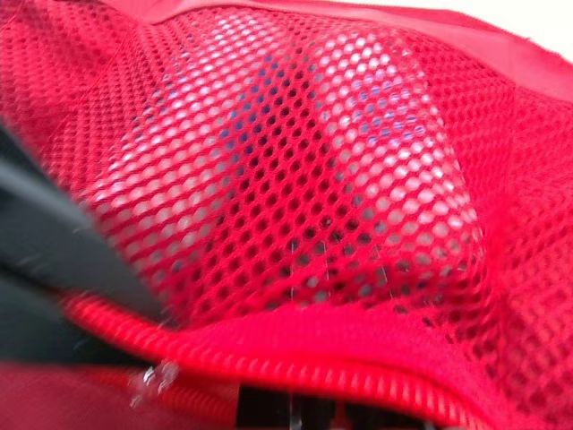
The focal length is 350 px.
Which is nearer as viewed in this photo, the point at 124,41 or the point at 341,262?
the point at 341,262

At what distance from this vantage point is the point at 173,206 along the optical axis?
8.7 centimetres

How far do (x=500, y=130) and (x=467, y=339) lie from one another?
0.074 m

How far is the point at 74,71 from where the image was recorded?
11.9 centimetres

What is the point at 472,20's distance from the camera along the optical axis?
144 mm

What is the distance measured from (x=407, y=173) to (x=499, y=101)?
63 mm

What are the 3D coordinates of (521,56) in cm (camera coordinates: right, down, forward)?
(9.2, -6.1, 13.4)

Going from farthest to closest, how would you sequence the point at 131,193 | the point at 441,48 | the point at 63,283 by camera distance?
the point at 441,48, the point at 131,193, the point at 63,283

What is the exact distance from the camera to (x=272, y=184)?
0.295 ft

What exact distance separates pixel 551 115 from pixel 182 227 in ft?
0.420

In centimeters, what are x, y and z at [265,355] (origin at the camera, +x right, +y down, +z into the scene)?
(-0.4, 2.6, 6.2)

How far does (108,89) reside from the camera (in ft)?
0.375

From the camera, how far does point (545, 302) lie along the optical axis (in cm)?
7.8

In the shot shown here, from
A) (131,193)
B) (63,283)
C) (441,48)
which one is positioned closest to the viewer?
(63,283)

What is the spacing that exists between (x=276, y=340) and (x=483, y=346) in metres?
0.045

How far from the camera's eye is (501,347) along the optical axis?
0.075 m

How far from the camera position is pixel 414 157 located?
8.8cm

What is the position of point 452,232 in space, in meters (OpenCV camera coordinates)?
(0.037, 0.004, 0.075)

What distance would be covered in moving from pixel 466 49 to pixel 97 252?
0.456 ft

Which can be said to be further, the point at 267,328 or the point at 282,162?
the point at 282,162

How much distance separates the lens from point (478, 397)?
6.3 cm

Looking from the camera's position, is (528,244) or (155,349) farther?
(528,244)

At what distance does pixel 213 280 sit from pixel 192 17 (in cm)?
10.4
